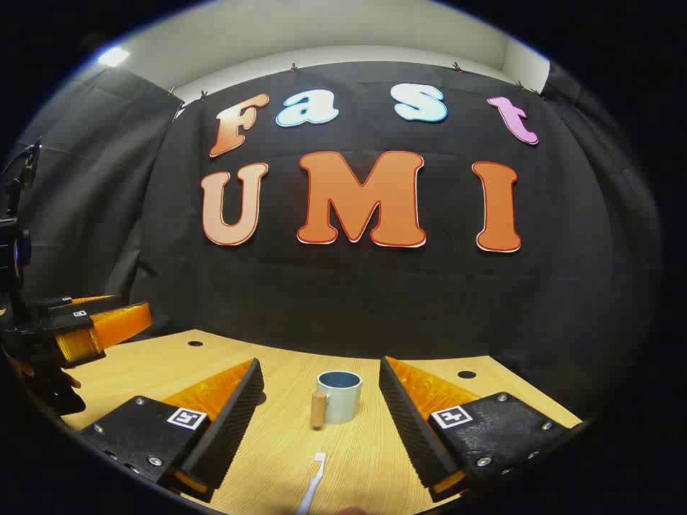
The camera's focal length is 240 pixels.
Query: How far is the wooden handle seen at (x=318, y=411) from where the picture was taken? Use a full sentence.
Result: In camera coordinates, the wooden handle seen at (x=318, y=411) has a depth of 27.5cm.
Query: More than 80cm between the camera and the surface at (x=371, y=272)? (yes/no)
Result: no
Query: Find the depth of the surface at (x=491, y=237). Use a full sentence.
Result: The distance from the camera to the surface at (x=491, y=237) is 55.1cm.
Query: What depth does the camera see the surface at (x=298, y=298) at? Use a full sentence.
Result: Along the camera's viewing axis, the surface at (x=298, y=298) is 65.3cm out.
Query: How much extra depth does the surface at (x=499, y=274) have over the surface at (x=481, y=370)? Use a full sentence.
Result: With the surface at (x=481, y=370) set to zero depth, the surface at (x=499, y=274) sits at 7.3cm.
